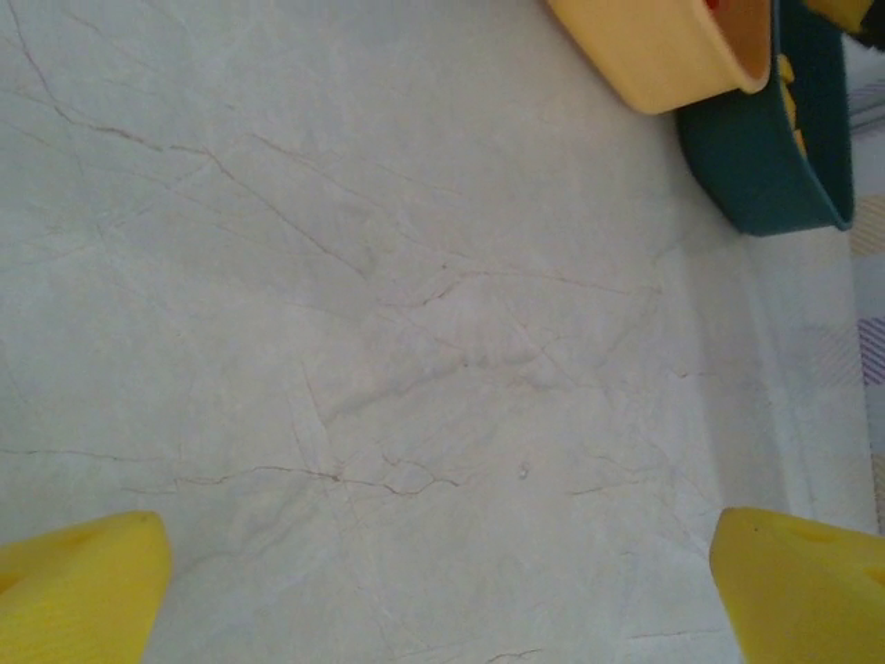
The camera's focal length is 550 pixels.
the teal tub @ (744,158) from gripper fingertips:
0.345 m.
